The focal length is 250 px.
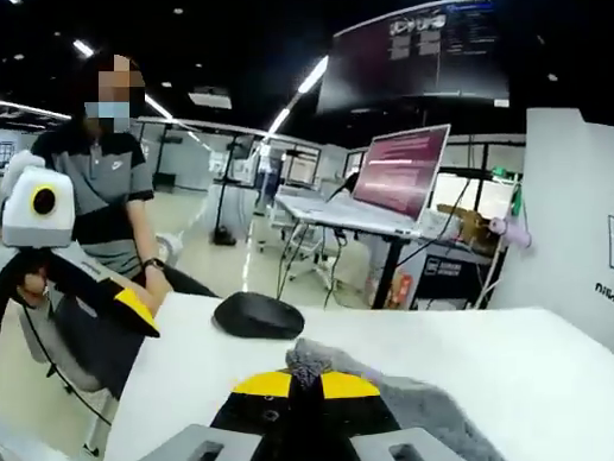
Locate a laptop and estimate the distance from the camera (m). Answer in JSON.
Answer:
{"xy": [381, 182], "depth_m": 0.621}

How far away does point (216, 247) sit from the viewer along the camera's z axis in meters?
2.99

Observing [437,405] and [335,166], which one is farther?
[335,166]

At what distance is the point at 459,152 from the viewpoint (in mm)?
3405

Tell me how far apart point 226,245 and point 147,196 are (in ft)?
8.34

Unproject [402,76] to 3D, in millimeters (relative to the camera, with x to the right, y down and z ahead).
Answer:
(229, -379, 496)

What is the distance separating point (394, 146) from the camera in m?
0.61

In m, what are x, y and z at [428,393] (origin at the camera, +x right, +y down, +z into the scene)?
(0.100, 0.130, 0.154)

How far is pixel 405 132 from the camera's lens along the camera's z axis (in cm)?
57.2

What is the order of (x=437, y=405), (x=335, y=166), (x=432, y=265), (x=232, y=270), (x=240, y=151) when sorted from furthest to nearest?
(x=335, y=166)
(x=240, y=151)
(x=232, y=270)
(x=432, y=265)
(x=437, y=405)

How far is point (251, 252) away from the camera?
3.09 meters

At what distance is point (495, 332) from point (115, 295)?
59.1cm

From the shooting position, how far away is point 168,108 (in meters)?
4.79

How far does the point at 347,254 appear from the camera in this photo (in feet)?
7.84

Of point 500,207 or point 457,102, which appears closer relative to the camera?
point 457,102

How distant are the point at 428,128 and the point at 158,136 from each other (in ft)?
20.26

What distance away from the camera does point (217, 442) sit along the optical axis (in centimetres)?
4.4

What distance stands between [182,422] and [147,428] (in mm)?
27
